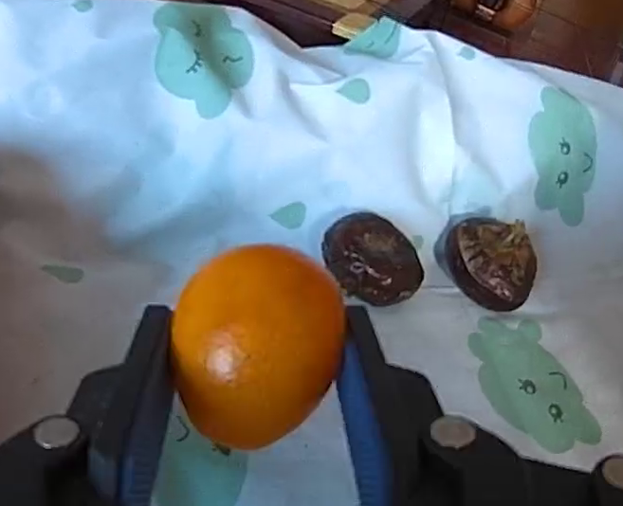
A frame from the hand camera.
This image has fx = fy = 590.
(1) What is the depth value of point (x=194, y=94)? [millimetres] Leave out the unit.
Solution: 205
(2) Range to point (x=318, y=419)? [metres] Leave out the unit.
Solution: 0.18
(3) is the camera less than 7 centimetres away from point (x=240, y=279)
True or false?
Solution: False
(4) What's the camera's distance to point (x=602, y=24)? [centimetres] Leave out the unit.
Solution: 373
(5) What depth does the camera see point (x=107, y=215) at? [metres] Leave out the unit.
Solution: 0.20
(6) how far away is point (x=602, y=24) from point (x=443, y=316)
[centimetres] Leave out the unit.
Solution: 445
